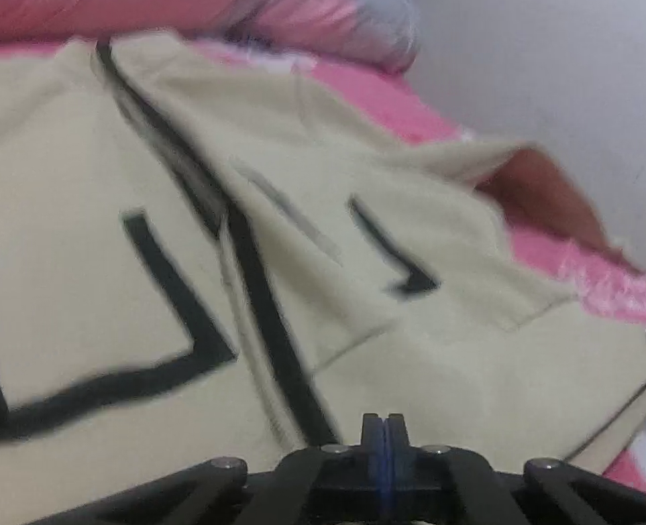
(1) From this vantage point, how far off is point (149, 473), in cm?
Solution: ~15.4 cm
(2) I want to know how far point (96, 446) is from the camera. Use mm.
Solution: ~156 mm
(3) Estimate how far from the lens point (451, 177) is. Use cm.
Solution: ~44.2 cm
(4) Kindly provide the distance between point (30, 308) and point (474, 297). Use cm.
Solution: ~25.2 cm
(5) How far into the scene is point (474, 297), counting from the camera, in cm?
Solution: ~30.3 cm
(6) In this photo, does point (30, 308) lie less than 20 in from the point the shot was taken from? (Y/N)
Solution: Y
